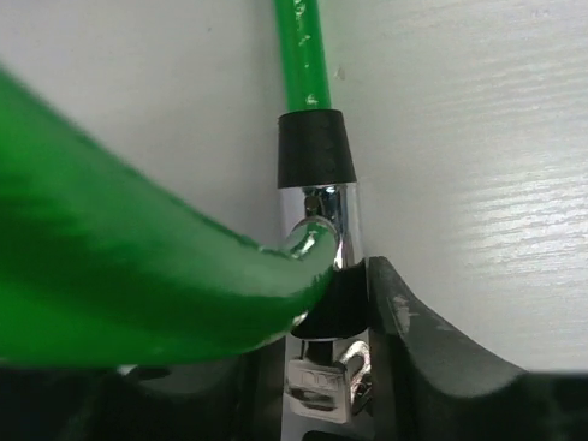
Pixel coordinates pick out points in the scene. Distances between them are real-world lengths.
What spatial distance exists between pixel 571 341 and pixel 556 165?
5.1cm

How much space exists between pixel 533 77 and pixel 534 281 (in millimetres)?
56

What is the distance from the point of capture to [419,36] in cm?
13.4

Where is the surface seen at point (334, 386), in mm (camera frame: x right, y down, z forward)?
(11, 42, 132)

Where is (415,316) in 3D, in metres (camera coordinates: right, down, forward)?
(0.023, 0.018, 0.099)

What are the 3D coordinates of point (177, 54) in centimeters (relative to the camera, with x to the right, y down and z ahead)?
(-3.3, -4.8, 15.1)

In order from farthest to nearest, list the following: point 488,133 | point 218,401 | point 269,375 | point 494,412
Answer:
point 488,133 → point 269,375 → point 218,401 → point 494,412

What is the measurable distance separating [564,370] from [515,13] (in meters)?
0.10

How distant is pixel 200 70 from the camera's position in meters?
0.15

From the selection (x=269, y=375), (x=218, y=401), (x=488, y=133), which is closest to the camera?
(x=218, y=401)

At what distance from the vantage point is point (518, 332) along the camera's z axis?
0.14m

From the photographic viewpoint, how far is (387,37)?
0.14 meters

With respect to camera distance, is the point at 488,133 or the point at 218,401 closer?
the point at 218,401

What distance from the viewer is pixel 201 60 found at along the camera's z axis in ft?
0.49

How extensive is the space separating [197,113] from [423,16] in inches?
2.72

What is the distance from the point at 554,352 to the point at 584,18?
9.1 cm

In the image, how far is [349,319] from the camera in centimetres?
13.1

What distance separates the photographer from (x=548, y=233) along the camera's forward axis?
0.449 feet

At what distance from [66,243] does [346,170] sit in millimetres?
90

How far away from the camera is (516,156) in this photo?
13.5 centimetres

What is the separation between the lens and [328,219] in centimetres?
12.7

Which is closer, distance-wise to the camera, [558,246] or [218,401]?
[218,401]

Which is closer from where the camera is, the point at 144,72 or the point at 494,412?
the point at 494,412
